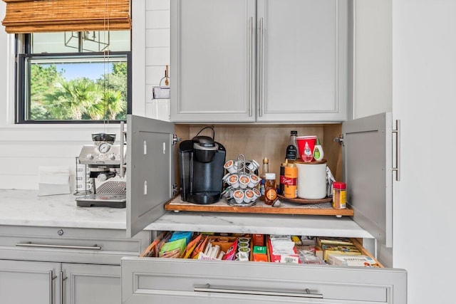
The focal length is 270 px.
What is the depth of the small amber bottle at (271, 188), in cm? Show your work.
Opposite edges: (270, 172), (270, 204)
Actual size ~ 15.8 cm
Size in pixels = 204 - 172 = 32 px
Distance = focal length * actual size / size in pixels = 270 * 15.8 / 32 = 133.3 cm
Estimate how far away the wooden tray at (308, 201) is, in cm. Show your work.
Opposite edges: (278, 198), (331, 200)
Actual size ~ 25.6 cm
Size in pixels = sqrt((331 - 278)**2 + (200 - 198)**2) = 53 px
Distance = focal length * actual size / size in pixels = 270 * 25.6 / 53 = 130.4 cm
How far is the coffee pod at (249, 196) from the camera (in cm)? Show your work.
Opposite edges: (249, 189), (249, 203)
Actual size ~ 6.7 cm
Size in pixels = 203 - 189 = 14 px
Distance = focal length * actual size / size in pixels = 270 * 6.7 / 14 = 129.2 cm
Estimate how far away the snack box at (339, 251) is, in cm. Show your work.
Opposite edges: (322, 258), (360, 251)
Actual size ~ 16.5 cm
Size in pixels = sqrt((360 - 322)**2 + (258 - 251)**2) = 39 px
Distance = focal length * actual size / size in pixels = 270 * 16.5 / 39 = 114.2 cm
